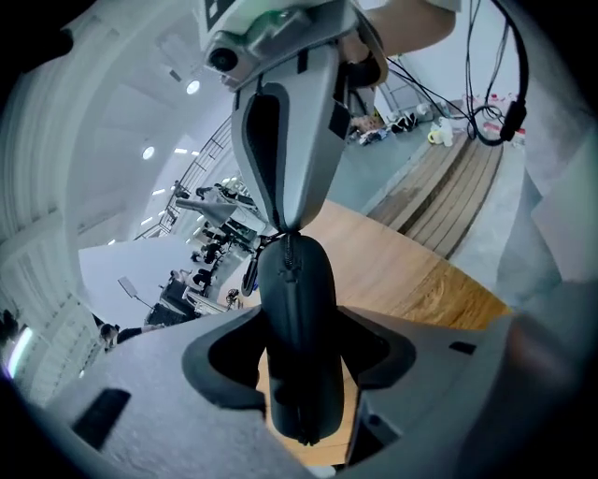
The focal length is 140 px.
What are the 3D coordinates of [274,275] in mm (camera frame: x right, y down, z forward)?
(-14, 22, 81)

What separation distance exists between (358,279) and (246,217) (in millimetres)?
2727

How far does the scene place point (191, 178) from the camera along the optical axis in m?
4.749

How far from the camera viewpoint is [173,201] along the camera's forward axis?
4566 millimetres

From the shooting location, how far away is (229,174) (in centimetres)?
511.3

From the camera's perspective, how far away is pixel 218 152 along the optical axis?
471.4 cm

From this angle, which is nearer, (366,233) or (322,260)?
(322,260)

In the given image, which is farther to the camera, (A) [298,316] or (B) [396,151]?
(B) [396,151]

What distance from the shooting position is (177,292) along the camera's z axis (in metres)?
2.591

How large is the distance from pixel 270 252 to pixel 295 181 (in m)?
0.047

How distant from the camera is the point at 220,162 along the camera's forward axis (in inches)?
191.65

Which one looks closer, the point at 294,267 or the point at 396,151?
the point at 294,267

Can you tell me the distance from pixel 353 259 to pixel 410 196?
105.1cm

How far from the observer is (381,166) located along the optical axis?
1416 millimetres

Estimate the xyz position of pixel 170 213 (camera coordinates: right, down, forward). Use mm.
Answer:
(-5299, -1024, 4607)

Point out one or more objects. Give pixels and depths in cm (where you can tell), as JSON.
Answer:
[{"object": "zipper", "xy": [288, 265], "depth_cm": 8.1}, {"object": "black glasses case", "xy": [297, 310]}]

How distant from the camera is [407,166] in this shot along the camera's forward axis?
109.7 centimetres

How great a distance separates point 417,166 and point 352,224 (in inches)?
50.52
